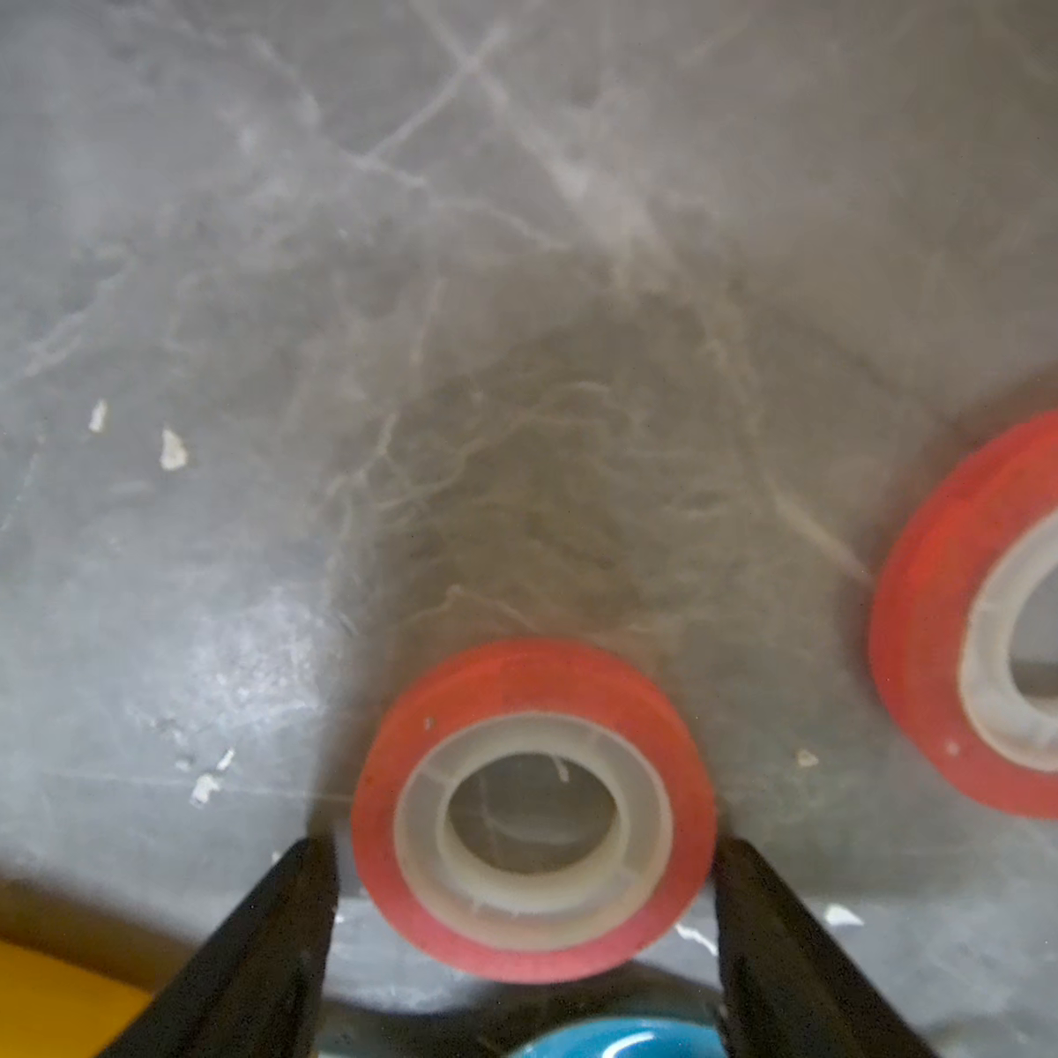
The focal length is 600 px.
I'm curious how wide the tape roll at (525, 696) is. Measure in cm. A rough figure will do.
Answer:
around 5 centimeters
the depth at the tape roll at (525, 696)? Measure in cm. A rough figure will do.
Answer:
around 8 centimeters
